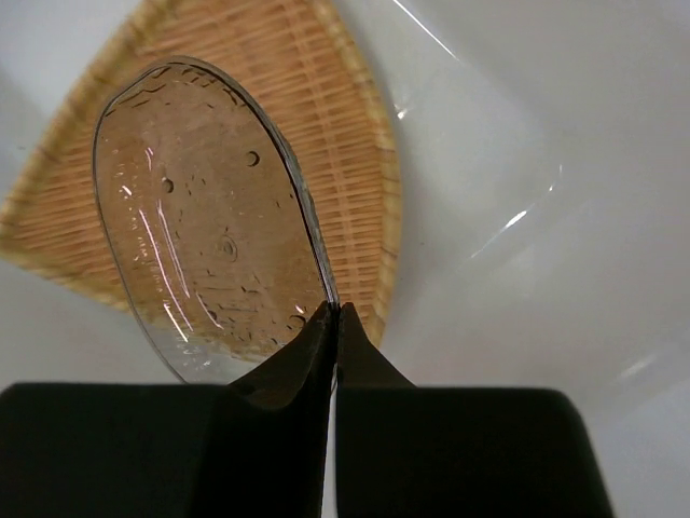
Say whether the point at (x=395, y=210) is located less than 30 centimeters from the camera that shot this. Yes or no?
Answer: Yes
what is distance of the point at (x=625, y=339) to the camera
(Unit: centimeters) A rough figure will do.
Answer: 24
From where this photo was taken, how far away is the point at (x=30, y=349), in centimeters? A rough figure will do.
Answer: 34
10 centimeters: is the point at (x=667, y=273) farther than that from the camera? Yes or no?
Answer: Yes
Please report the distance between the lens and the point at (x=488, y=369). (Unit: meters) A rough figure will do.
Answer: 0.26
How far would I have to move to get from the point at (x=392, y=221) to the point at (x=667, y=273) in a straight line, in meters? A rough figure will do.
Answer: 0.15
